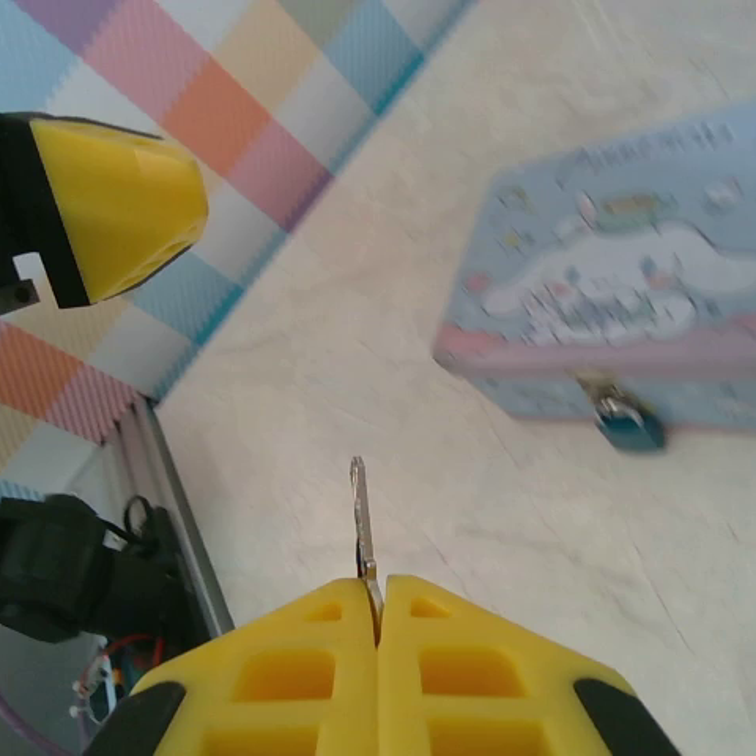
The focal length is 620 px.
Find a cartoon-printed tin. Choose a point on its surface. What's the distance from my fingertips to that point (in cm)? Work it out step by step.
Where the fingertips would meet: pixel (375, 613), depth ~ 9.3 cm
Cartoon-printed tin: pixel (668, 276), depth ~ 25.2 cm
Forward = object depth - fingertip depth = 25.2 - 9.3 = 15.9 cm
Right of the fingertips ~ 12.2 cm
Down from the fingertips ~ -7.8 cm
Distance = sqrt(forward**2 + right**2 + down**2) = sqrt(15.9**2 + 12.2**2 + (-7.8)**2) = 21.5 cm
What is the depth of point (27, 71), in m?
0.566
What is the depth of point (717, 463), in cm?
27.8
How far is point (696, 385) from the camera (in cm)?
24.5
